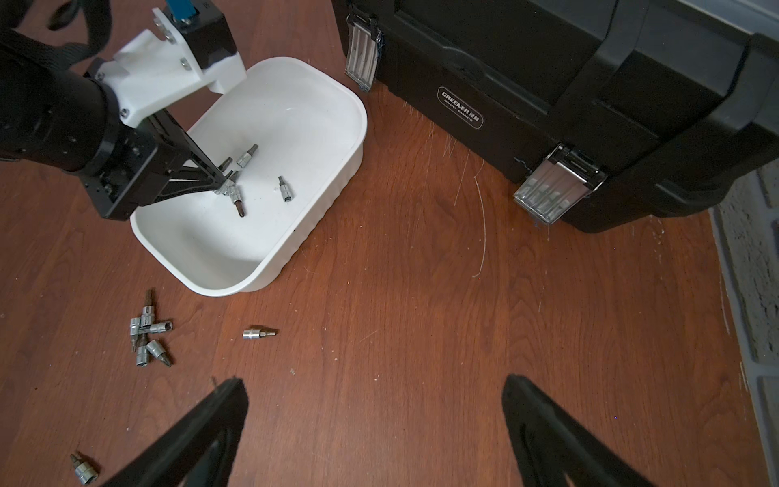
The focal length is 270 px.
Input: Where should a robot be, right or left of the big black toolbox near x=637, y=88, to push it away from the side edge of the picture it's nearest?
Output: Right.
Input: Which side of the photo is the big black toolbox near x=637, y=88 on, left or right?
Output: Right.
